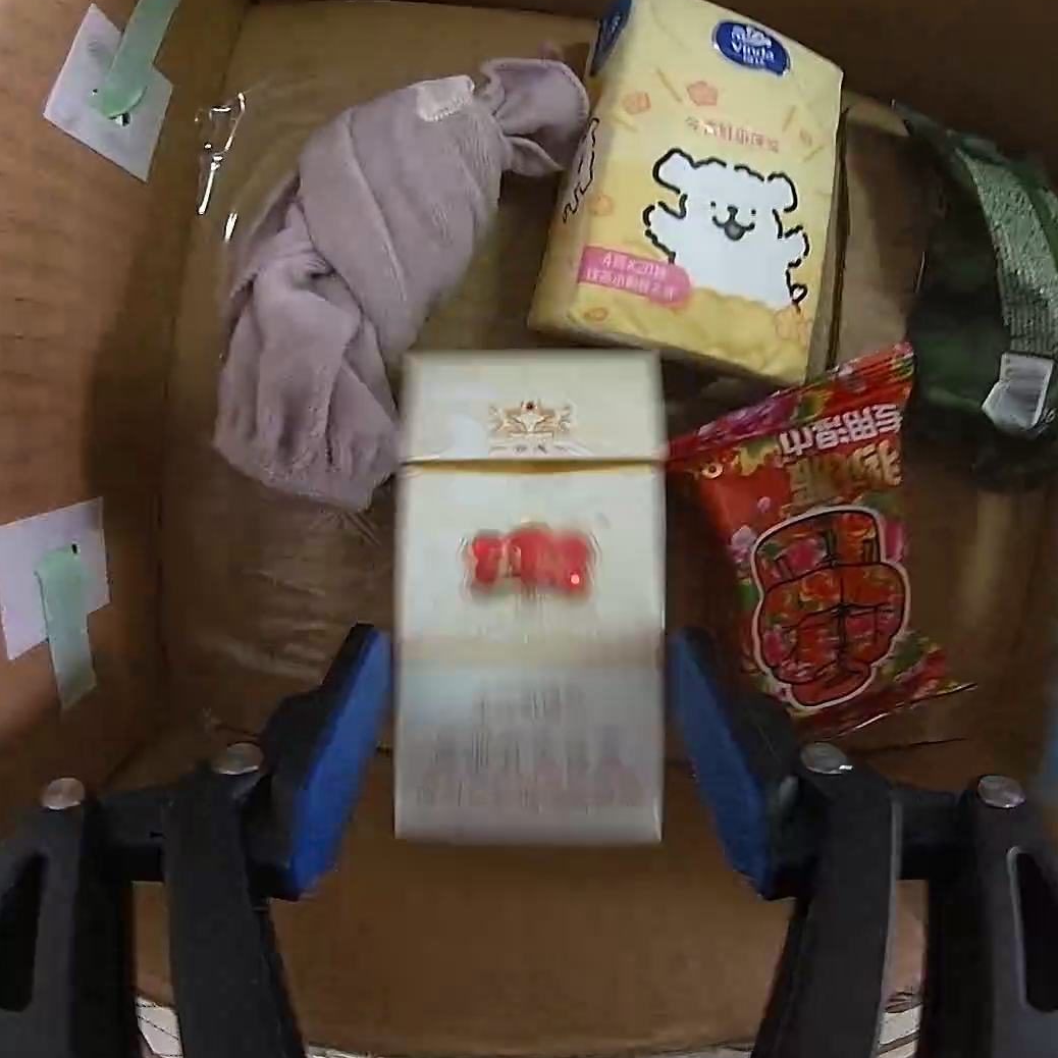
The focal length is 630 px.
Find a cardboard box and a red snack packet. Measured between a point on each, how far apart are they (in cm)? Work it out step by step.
Cardboard box: at (529, 484), depth ≈ 12.1 cm
Red snack packet: at (795, 475), depth ≈ 15.2 cm
Gap in the image plane ≈ 6.9 cm
Depth gap = 15.2 - 12.1 = 3.1 cm
Straight-line distance = √(gap in the image plane² + depth gap²) = √(6.9² + 3.1²) = 7.6 cm
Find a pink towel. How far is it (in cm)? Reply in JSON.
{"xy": [376, 227], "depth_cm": 12.3}
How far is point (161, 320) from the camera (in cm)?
15.2
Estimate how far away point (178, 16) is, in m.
0.114
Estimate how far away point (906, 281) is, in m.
0.177
